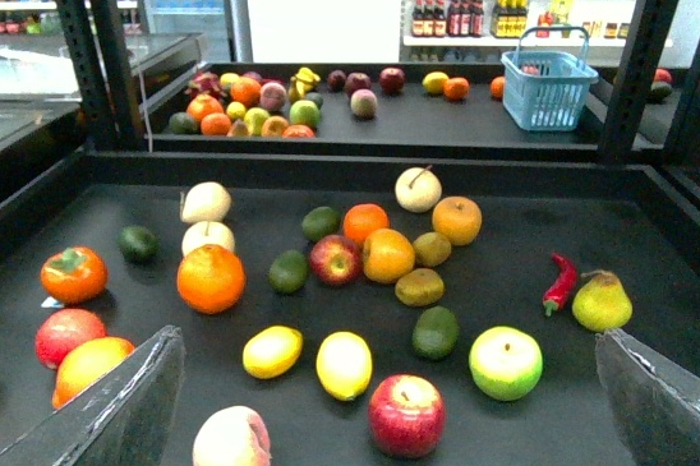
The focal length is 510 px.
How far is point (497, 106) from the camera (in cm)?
157.4
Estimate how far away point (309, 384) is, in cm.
62.6
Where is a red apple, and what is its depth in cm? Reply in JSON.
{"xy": [405, 413], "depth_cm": 51.5}
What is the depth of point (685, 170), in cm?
102.0
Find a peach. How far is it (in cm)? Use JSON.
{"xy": [233, 444], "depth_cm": 48.3}
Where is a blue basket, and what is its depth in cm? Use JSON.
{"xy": [548, 88], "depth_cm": 134.0}
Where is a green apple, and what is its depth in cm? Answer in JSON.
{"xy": [506, 363], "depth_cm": 58.1}
